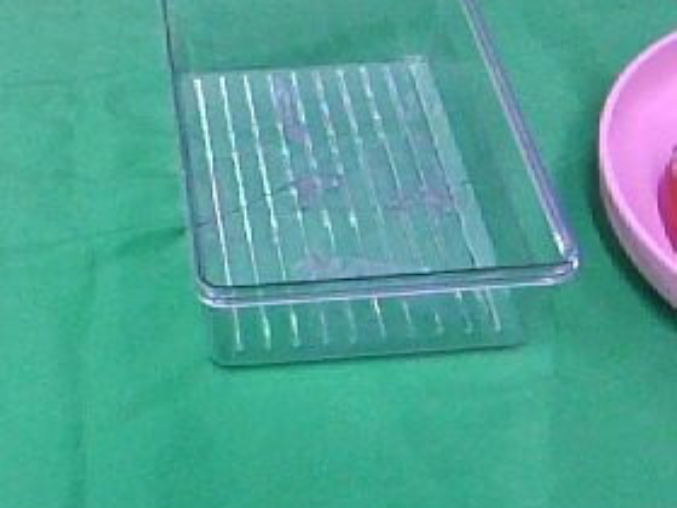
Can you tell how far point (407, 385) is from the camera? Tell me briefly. From where the picture was taken, point (407, 385) is about 44.5 cm away.
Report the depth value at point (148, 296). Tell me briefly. Point (148, 296) lies at roughly 46.2 cm from the camera.
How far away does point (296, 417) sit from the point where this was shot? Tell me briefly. The distance between the lens and point (296, 417) is 43.0 cm.
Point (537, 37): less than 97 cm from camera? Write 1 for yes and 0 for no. 1
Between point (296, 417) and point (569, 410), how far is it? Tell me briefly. Between point (569, 410) and point (296, 417), the distance is 9.8 cm.
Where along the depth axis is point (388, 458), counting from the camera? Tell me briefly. Seen from the camera, point (388, 458) lies at a depth of 42.2 cm.
